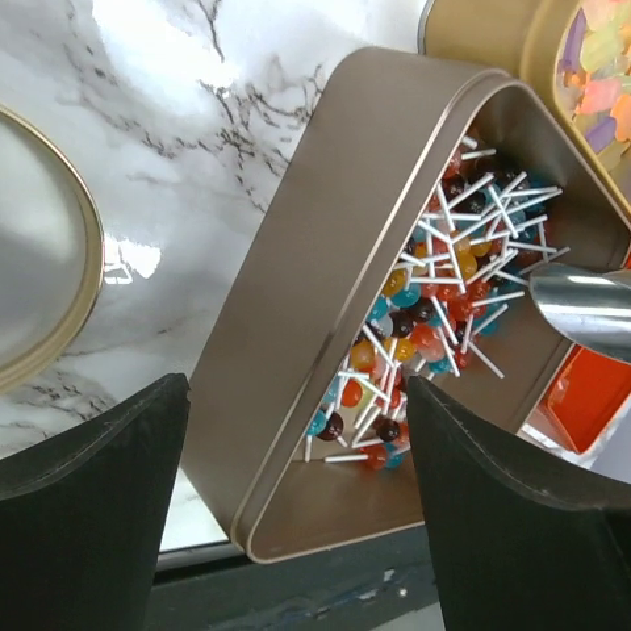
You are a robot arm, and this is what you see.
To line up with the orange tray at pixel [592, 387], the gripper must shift right.
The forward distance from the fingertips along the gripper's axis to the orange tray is 7 in.
